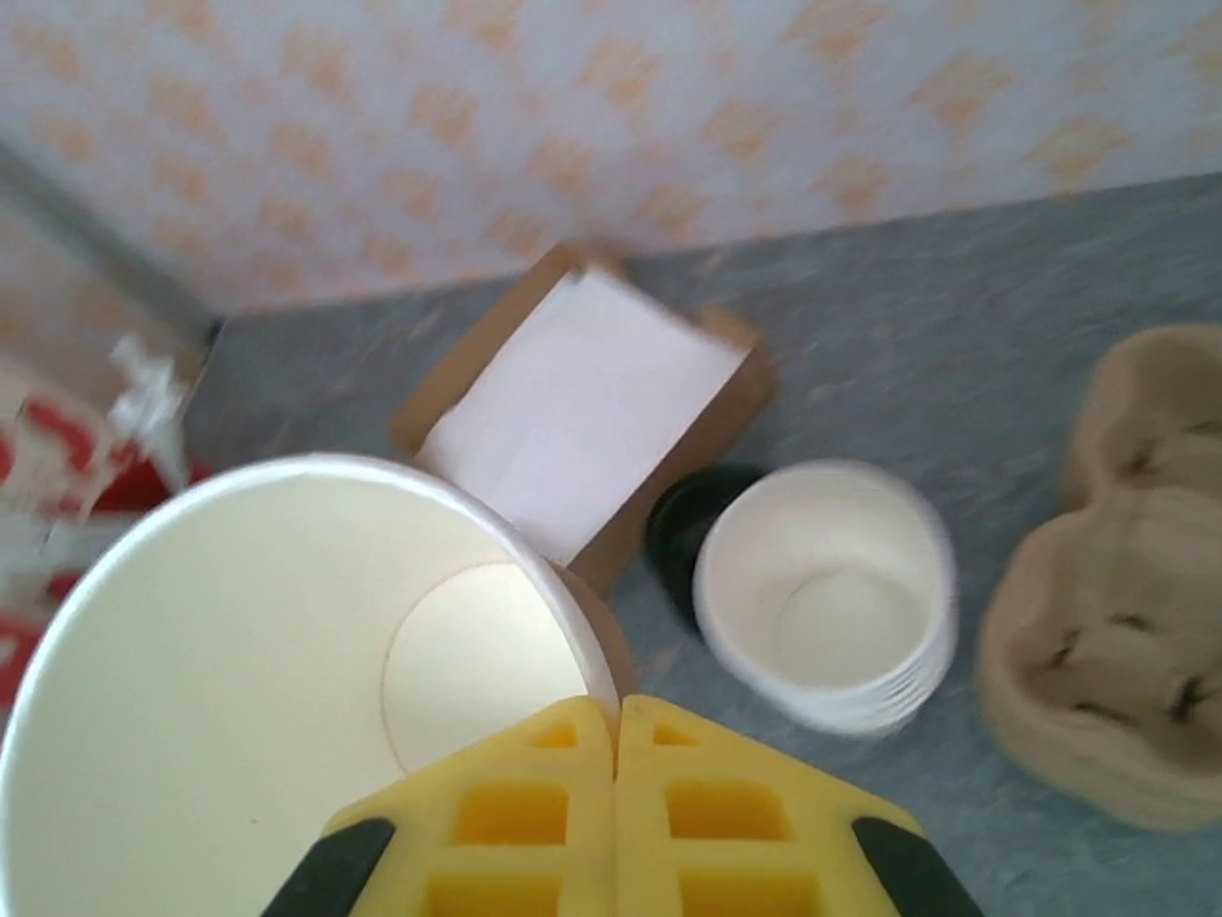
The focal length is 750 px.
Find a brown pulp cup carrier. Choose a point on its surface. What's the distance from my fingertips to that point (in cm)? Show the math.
Where the fingertips would meet: pixel (621, 733), depth ≈ 9.3 cm
Brown pulp cup carrier: pixel (1100, 639), depth ≈ 33.1 cm
Forward = object depth − fingertip depth = 33.1 − 9.3 = 23.8 cm
Right of the fingertips ≈ 21.5 cm
Down from the fingertips ≈ 4.8 cm
Straight-line distance = √(forward² + right² + down²) = √(23.8² + 21.5² + 4.8²) = 32.4 cm
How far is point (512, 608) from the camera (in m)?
0.154
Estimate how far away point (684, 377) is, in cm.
53.3
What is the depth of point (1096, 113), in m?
0.474
